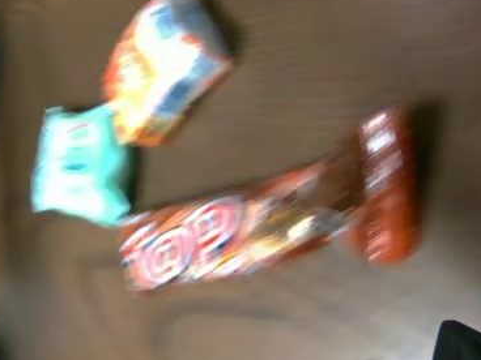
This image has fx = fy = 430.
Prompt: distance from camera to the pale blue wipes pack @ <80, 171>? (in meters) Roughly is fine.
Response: The camera is 0.28m from the pale blue wipes pack @ <80, 171>.

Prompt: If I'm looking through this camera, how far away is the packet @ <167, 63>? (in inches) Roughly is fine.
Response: Depth: 8in.

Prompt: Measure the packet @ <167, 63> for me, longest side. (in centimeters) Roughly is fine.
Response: Approximately 8cm.

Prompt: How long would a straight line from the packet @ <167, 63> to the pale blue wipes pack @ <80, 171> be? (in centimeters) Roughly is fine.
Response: I'd say 10cm.

